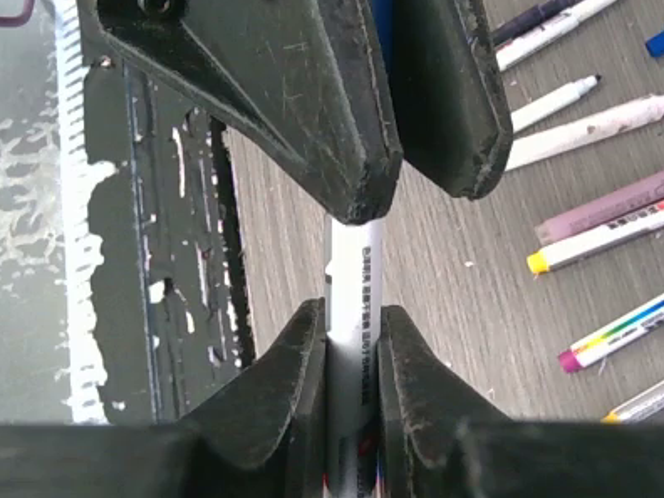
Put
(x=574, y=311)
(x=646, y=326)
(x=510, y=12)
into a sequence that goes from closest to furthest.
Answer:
(x=646, y=326) → (x=574, y=311) → (x=510, y=12)

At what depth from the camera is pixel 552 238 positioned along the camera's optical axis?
11.64 inches

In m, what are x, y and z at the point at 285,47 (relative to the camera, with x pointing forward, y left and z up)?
(0.099, 0.007, 0.030)

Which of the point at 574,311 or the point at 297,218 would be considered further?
the point at 297,218

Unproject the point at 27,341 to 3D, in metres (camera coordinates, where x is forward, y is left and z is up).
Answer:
(0.450, 0.203, -0.062)

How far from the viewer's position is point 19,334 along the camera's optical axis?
0.456 metres

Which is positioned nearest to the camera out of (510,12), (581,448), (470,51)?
(581,448)

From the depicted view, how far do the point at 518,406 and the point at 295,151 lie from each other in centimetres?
22.8

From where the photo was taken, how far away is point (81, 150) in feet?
1.525

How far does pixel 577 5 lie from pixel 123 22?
256 millimetres

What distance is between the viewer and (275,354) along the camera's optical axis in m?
0.109

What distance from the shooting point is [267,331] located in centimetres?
36.5

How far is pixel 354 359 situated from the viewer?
116 millimetres

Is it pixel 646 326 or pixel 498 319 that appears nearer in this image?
pixel 646 326

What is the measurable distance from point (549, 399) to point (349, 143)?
236mm

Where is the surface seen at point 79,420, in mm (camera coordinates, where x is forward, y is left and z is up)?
(414, 155, -106)

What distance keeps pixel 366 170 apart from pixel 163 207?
349mm

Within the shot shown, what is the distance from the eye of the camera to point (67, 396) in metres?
0.423

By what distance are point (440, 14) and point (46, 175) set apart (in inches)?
17.31

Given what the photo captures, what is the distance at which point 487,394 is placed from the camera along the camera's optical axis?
0.303 m

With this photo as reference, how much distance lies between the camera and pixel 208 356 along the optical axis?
1.246ft

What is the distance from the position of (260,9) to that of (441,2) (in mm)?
28

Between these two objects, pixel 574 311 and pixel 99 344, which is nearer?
pixel 574 311
